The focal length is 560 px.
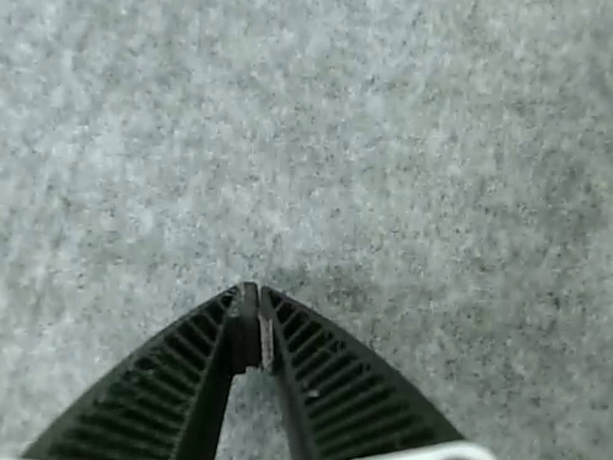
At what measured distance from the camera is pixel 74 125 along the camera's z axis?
137 millimetres

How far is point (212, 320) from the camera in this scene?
0.114 metres

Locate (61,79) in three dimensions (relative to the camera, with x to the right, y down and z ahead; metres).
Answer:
(-0.061, -0.038, 0.137)

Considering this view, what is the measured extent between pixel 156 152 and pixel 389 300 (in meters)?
0.068

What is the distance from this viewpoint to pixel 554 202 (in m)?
0.139

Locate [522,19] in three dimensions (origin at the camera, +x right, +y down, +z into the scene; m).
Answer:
(0.053, -0.052, 0.141)

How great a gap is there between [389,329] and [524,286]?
34 mm

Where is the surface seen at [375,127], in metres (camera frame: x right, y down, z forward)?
(0.017, -0.025, 0.139)

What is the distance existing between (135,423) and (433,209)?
0.085 metres

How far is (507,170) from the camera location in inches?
5.49

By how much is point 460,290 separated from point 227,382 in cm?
6.0

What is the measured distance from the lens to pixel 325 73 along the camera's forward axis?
0.139m

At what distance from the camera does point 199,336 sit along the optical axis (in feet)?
0.361

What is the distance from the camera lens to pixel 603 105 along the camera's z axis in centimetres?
14.0

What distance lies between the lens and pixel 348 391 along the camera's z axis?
93 millimetres

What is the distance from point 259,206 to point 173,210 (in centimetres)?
2.1

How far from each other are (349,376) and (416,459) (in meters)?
0.023

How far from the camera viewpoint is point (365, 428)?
0.086m
